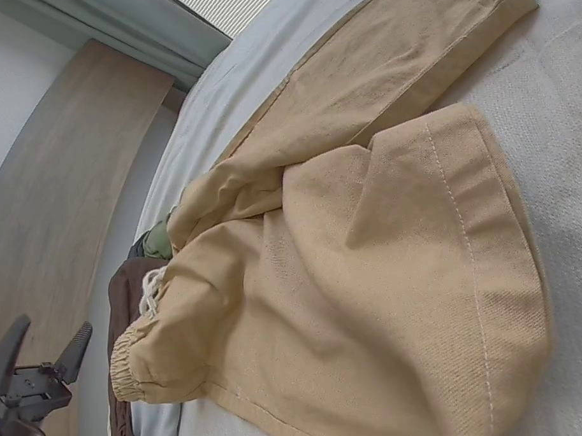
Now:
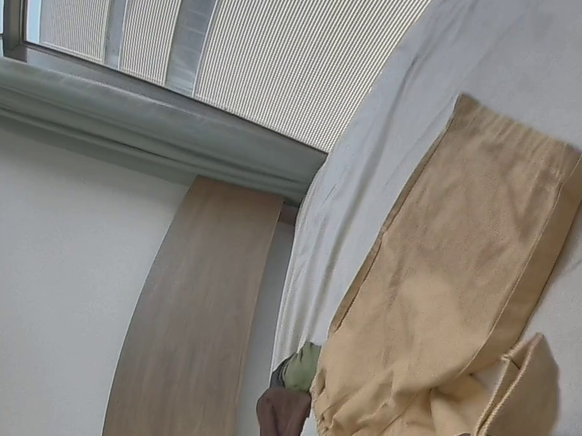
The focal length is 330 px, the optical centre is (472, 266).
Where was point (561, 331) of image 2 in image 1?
[483, 115]
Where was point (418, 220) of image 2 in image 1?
[336, 58]
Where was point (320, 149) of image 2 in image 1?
[226, 33]
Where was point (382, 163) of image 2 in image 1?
[303, 26]
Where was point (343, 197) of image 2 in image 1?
[246, 67]
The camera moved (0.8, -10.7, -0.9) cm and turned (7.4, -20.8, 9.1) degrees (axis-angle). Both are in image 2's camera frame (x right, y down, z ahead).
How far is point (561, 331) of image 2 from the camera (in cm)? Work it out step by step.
In image 1: (483, 115)
Lens distortion: too large to triangulate
Depth by eye ≈ 18.7 cm
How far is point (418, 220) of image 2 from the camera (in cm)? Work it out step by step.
In image 1: (336, 58)
Lens distortion: too large to triangulate
Depth by eye ≈ 36.0 cm
